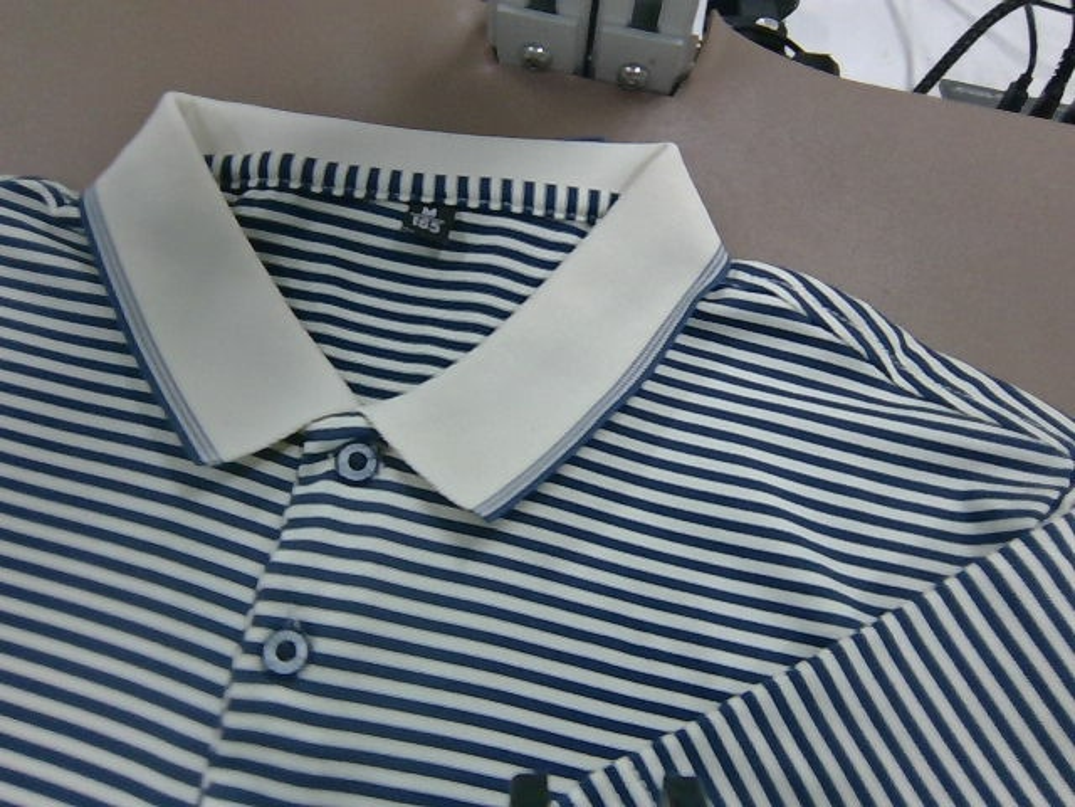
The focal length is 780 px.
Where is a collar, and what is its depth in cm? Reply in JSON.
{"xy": [241, 379], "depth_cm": 21.2}
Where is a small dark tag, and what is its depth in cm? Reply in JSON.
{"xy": [427, 219], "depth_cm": 23.2}
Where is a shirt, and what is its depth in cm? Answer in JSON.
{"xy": [427, 478], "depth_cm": 20.1}
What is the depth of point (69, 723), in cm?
17.7
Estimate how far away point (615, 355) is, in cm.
21.7
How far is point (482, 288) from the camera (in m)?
0.23
